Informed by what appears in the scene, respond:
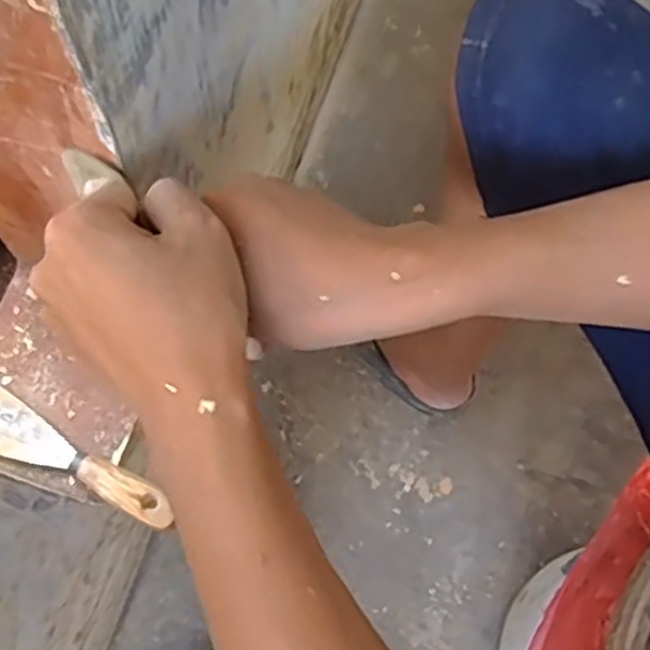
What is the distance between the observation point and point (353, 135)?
3.318ft

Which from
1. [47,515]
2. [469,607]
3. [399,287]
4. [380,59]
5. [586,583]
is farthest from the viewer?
[380,59]

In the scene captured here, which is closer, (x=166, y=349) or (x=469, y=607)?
(x=166, y=349)

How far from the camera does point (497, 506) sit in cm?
88.0

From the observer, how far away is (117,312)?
12.12 inches

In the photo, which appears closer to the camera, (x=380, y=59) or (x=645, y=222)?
(x=645, y=222)

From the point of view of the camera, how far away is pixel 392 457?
2.925 feet

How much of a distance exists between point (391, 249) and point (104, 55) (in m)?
0.142

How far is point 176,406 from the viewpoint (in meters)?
0.293

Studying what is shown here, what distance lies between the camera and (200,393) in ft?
0.952

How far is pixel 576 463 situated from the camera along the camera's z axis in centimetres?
90.2

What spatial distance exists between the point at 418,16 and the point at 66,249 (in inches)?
33.69

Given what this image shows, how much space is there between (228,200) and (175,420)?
115mm

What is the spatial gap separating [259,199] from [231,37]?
0.162 meters

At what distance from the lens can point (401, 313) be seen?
0.342 metres

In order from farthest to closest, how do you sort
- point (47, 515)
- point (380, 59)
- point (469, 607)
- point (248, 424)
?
point (380, 59)
point (469, 607)
point (47, 515)
point (248, 424)

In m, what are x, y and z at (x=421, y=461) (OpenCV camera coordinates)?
(0.108, 0.153, 0.891)

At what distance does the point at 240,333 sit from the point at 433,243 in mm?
96

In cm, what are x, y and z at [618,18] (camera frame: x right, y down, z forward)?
(14.8, -15.5, 40.7)

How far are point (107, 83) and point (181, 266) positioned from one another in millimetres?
84

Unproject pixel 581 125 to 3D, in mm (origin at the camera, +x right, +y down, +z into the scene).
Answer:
(130, -101, 408)

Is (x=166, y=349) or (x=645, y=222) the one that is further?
(x=645, y=222)

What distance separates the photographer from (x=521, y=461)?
0.896 meters
